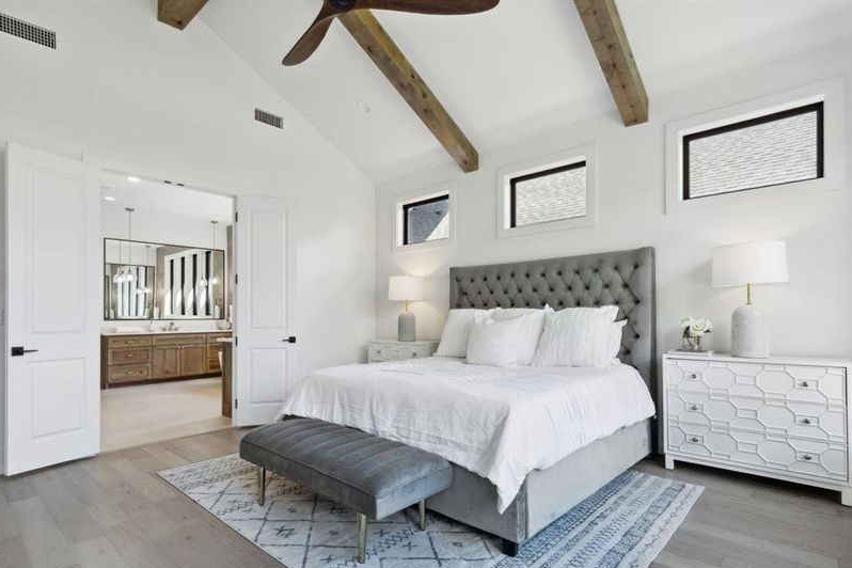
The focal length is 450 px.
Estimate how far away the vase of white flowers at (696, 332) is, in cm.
342.4
